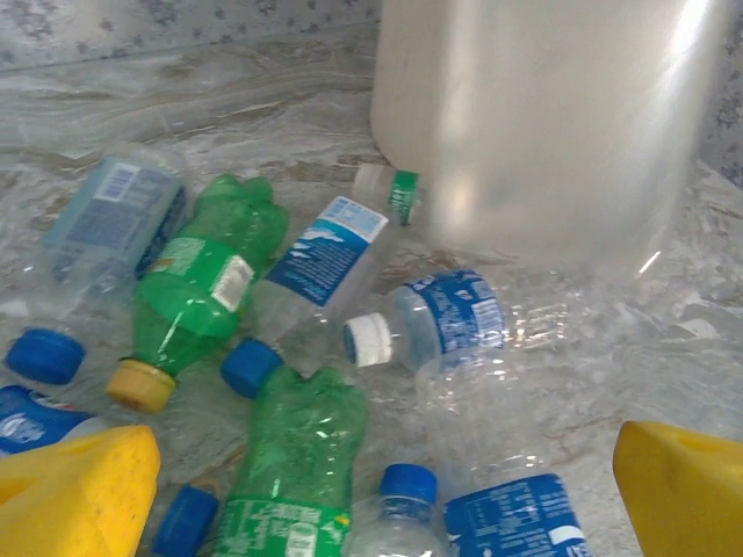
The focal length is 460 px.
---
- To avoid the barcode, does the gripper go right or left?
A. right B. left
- A
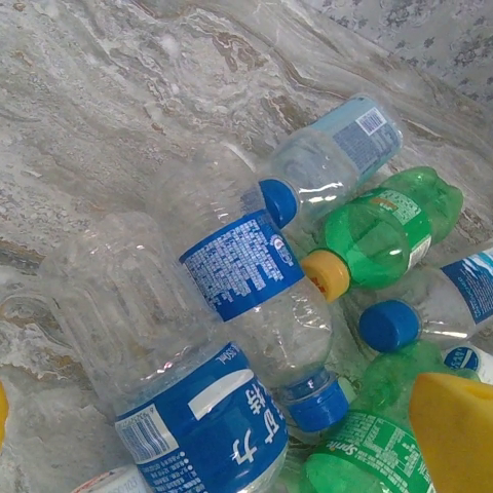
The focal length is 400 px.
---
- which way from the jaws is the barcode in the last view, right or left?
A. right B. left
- B
